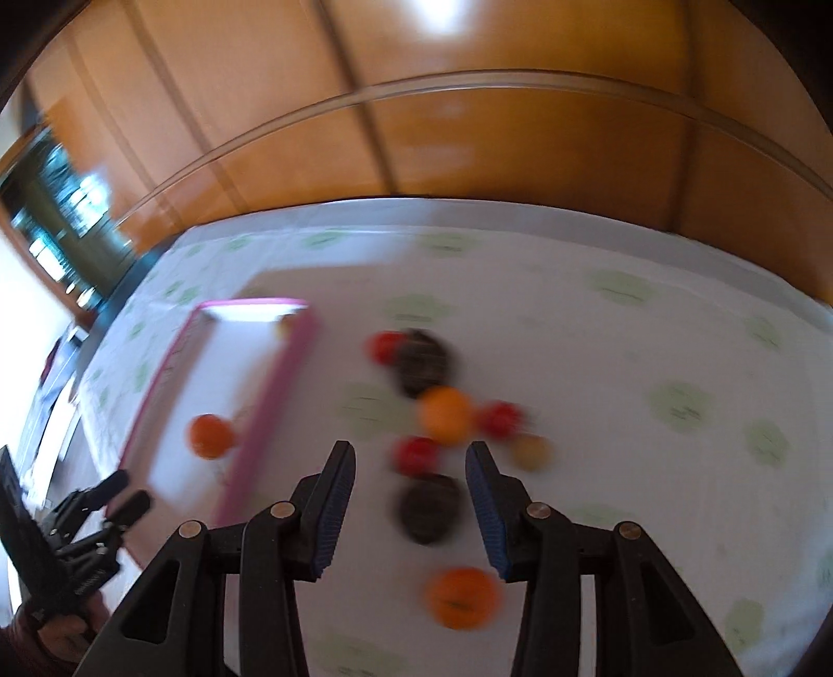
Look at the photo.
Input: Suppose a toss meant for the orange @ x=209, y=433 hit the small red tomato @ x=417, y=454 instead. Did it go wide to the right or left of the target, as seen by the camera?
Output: right
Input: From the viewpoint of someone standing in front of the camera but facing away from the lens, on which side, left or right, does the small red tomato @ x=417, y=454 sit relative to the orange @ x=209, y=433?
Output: right
